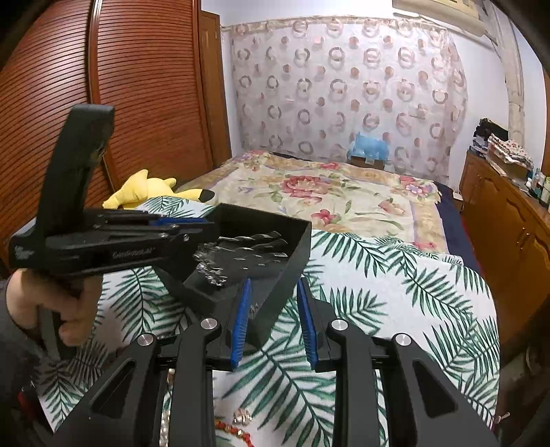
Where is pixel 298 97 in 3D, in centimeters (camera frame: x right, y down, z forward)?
(23.7, -126.8, 170.6)

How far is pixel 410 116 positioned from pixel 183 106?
5.840ft

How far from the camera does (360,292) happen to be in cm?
21.4

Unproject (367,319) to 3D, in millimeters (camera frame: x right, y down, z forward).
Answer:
(95, 88, 187)

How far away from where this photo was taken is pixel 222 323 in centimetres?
7.9

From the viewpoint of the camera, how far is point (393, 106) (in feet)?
4.567

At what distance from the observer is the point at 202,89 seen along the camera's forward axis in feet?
3.513

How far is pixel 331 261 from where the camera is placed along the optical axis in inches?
10.09

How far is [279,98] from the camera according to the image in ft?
5.835

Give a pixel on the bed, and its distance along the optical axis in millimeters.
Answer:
(327, 192), 1022 millimeters

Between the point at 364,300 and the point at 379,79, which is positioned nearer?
the point at 364,300

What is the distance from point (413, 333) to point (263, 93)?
88.02 inches

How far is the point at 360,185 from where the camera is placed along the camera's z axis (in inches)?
42.18

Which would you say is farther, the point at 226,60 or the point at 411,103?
the point at 226,60

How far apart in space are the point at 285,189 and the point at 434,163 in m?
1.492

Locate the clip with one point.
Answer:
[245,249]

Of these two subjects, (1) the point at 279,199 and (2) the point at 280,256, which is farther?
(1) the point at 279,199

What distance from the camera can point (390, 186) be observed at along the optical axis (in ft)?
3.453

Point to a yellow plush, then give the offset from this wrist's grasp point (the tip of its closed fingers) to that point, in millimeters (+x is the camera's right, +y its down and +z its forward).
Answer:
[150, 187], offset (-450, -199, 539)
